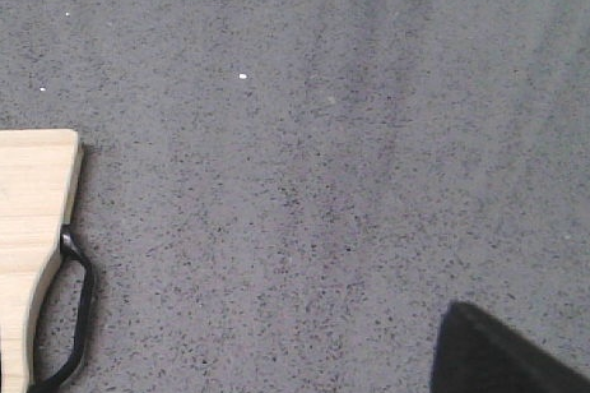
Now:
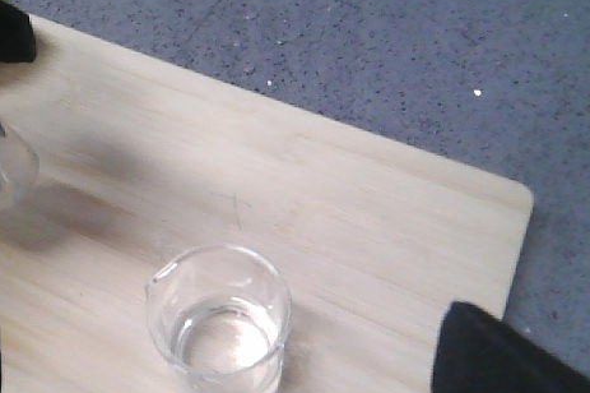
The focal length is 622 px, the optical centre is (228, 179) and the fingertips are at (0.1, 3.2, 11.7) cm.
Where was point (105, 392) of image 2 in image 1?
out of view
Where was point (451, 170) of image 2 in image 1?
[16, 136]
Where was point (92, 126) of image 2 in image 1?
out of view
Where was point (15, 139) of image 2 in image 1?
out of view
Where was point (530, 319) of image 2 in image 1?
[96, 210]
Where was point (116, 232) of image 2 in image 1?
out of view
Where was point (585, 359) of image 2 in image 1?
[135, 219]
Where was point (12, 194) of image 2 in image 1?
out of view
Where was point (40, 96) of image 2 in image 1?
out of view
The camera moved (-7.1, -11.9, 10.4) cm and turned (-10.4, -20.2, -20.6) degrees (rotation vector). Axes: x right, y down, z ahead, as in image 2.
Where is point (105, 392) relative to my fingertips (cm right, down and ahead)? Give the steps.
In image 1: out of view, so can't triangulate
Depth by eye: about 25.3 cm
Right of the camera = (x - centre x) * depth / focal length = (105 - 228) * 25.3 / 622 = -5.0 cm
Down from the camera = (y - centre y) * depth / focal length = (392 - 179) * 25.3 / 622 = 8.7 cm
Offset = (right, down, depth) - fingertips = (-5.0, 8.7, 25.3) - (0.1, 3.2, 11.7) = (-5.1, 5.5, 13.6) cm
Would the fingertips close on that exact spot? no
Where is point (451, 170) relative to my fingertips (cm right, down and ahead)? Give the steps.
In image 1: (16, 136)
Lens distortion: small
With the camera's turn undone = (16, 136) rotated by (10.4, 20.2, 20.6) degrees = (284, -7)
Parallax in y = -7 - 170 = -177 px
Pixels from centre = -7 - 179 = -186 px
Depth = (focal length * move down - pixels from centre * move ahead) / parallax = (622 * (-11.9) - (-186) * 10.4) / (-177) = (-7401.8 - (-1934.4)) / (-177) = -5467.4 / (-177) = 30.9 cm
Right of the camera = (x - centre x) * depth / focal length = (451 - 228) * 30.9 / 622 = 11.1 cm
Down from the camera = (y - centre y) * depth / focal length = (170 - 179) * 30.9 / 622 = -0.4 cm
Offset = (right, down, depth) - fingertips = (11.1, -0.4, 30.9) - (0.1, 3.2, 11.7) = (11.0, -3.6, 19.2) cm
Would the fingertips close on that exact spot? no
